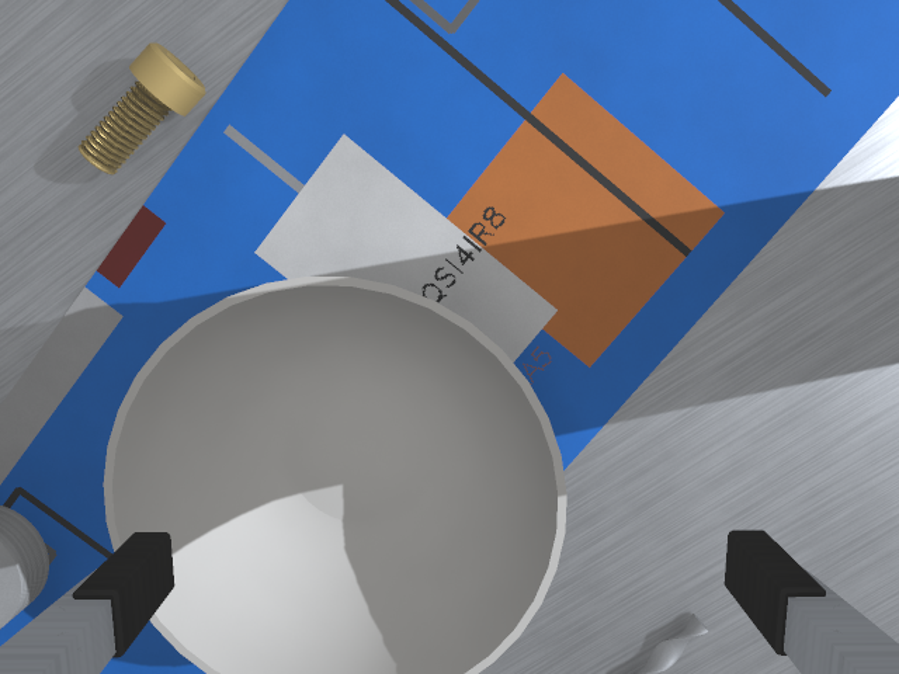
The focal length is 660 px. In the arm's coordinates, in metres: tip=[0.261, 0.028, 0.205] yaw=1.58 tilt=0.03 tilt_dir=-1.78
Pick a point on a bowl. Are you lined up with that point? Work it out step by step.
Bowl: at (339, 483)
Spot straight below the gripper: (459, 368)
Error right in the picture ≈ -0.053 m
Error up in the picture ≈ -0.055 m
Picture right, in the arm's axes = (cos(yaw), sin(yaw)) = (cos(1.58), sin(1.58)) = (-0.009, 1.000)
Picture up, in the arm's axes = (-sin(yaw), cos(yaw)) = (-1.000, -0.009)
Move = error right × picture right + error up × picture up = -0.053 × (-0.009, 1.000) + (-0.055) × (-1.000, -0.009) = (0.055, -0.053) m
Goal = tip + move = (0.261, 0.028) + (0.055, -0.053) = (0.316, -0.025) m
Length of the move = √(0.055² + (-0.053)²) = 0.076 m
Lined up (within 0.02 m)? 0.076 ≥ 0.02, so no
